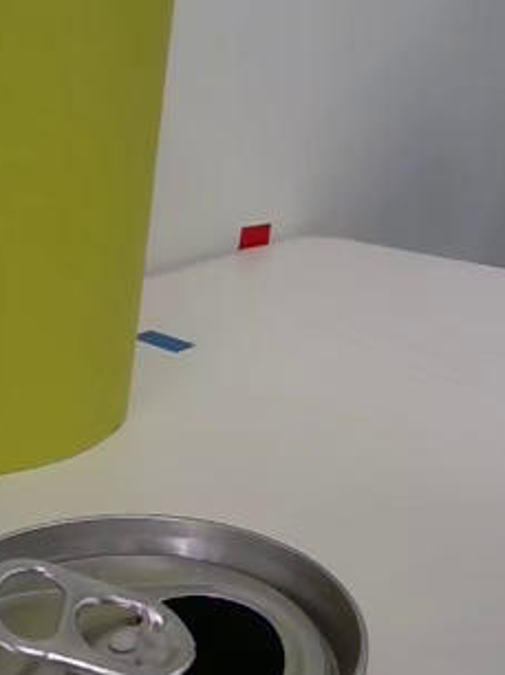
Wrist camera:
### I'd like the distance from the camera to the spot at pixel x=173, y=331. Use millimeters. Roughly is fine.
535

### Is it the case that the spot at pixel x=360, y=433 lies farther from the camera than the spot at pixel x=285, y=312? (yes/no)
No

### Need to know the nearer one: the spot at pixel x=400, y=448 or the spot at pixel x=424, y=387.
spot at pixel x=400, y=448

### Depth reading at the spot at pixel x=437, y=34? Use millimeters. Roughly is fine.
904

### Give me the depth of the spot at pixel x=146, y=34. Use millimeters. Roughly is fine.
330

